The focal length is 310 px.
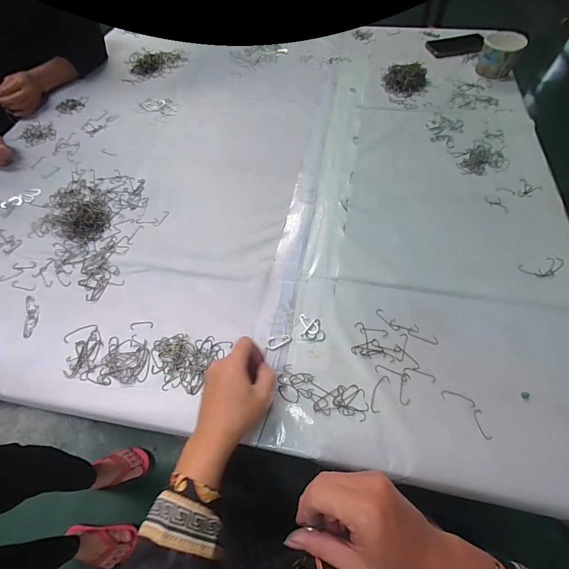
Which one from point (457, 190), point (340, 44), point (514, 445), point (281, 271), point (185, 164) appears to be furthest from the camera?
point (340, 44)

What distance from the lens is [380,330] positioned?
18.06 inches

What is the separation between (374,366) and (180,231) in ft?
1.339

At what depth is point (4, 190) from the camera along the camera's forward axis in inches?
25.97

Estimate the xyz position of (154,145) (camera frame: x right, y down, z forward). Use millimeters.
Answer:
(-300, -322, 722)

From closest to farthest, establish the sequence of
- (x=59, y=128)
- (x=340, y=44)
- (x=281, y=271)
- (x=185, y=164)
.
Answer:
(x=281, y=271) < (x=185, y=164) < (x=59, y=128) < (x=340, y=44)

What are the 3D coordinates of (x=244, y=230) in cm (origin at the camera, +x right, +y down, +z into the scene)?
(-7.4, -9.9, 57.3)

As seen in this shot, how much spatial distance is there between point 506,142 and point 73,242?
88.5cm

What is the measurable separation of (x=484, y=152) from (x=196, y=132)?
2.084ft

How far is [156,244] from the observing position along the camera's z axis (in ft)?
1.853

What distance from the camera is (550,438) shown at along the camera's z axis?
0.387 meters

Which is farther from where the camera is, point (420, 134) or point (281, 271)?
point (420, 134)

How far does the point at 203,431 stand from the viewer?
313mm

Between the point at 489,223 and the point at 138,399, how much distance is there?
62.4cm

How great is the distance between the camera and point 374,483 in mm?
231

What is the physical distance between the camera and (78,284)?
526 millimetres

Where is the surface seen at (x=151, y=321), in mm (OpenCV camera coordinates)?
(-206, 58, 484)

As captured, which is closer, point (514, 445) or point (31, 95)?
point (514, 445)

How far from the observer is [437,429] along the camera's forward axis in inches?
15.51

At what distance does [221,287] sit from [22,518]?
1.227 metres

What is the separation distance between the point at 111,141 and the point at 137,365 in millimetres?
577

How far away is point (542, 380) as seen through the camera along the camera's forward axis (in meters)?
0.401

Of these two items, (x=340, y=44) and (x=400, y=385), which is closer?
(x=400, y=385)
